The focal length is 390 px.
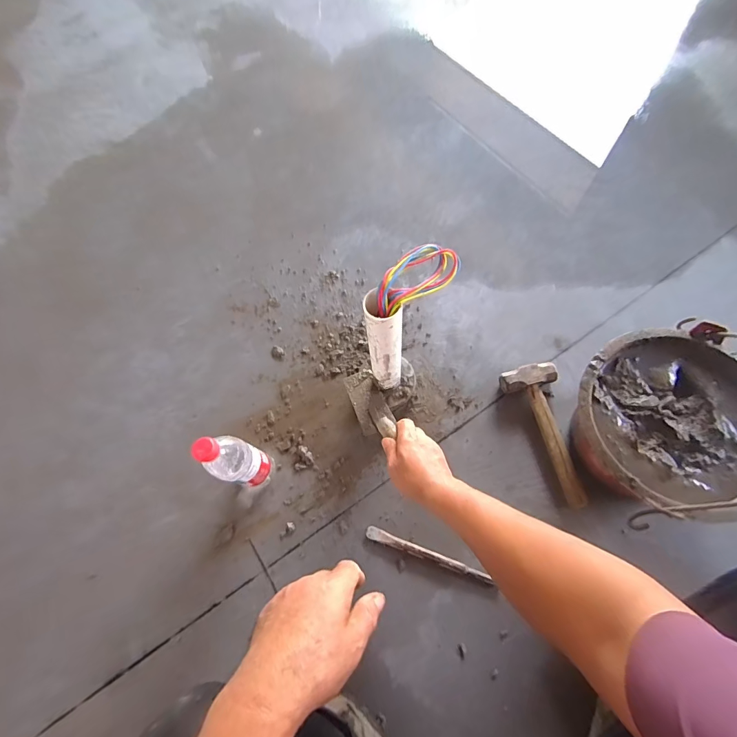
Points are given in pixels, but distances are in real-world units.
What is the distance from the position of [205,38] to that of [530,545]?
1651 millimetres

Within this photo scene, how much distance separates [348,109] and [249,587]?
1.185 metres

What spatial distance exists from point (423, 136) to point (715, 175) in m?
0.672

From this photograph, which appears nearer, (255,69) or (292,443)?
(292,443)

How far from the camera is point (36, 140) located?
1.099 metres

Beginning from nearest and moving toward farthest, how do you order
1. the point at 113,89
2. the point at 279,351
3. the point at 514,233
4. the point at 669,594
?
the point at 669,594
the point at 279,351
the point at 514,233
the point at 113,89

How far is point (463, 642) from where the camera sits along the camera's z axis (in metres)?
0.601

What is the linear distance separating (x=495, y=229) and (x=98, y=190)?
0.993 m

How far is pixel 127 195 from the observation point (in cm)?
96.7

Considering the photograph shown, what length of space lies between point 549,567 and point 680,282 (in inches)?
30.27

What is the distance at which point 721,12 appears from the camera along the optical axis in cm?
101.6

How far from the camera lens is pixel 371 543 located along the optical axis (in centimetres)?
66.1

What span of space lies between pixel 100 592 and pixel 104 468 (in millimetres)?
206

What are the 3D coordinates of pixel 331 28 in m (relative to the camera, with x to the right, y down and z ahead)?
(-0.118, -1.090, 1.248)

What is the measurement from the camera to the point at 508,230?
0.900 m

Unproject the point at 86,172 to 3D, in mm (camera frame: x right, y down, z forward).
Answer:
(-740, -514, 1022)

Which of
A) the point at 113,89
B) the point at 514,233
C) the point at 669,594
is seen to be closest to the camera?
the point at 669,594

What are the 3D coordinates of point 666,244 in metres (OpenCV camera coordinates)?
(0.637, -0.266, 0.832)

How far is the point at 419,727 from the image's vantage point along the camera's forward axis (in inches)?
22.21

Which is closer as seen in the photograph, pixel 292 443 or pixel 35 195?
pixel 292 443

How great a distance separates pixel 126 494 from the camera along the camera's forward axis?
707mm

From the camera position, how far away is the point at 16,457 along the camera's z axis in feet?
2.501

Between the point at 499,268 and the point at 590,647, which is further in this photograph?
the point at 499,268
